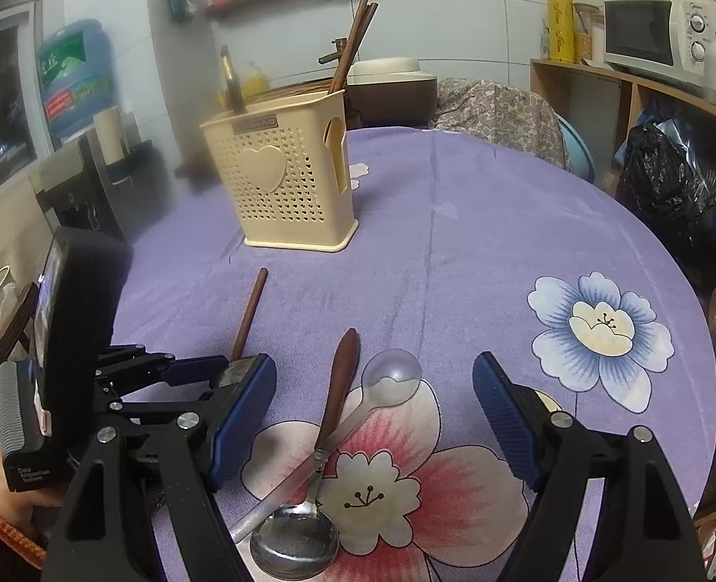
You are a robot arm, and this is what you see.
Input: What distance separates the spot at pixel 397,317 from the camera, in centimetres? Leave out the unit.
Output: 24.2
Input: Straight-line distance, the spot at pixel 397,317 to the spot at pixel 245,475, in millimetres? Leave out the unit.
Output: 160
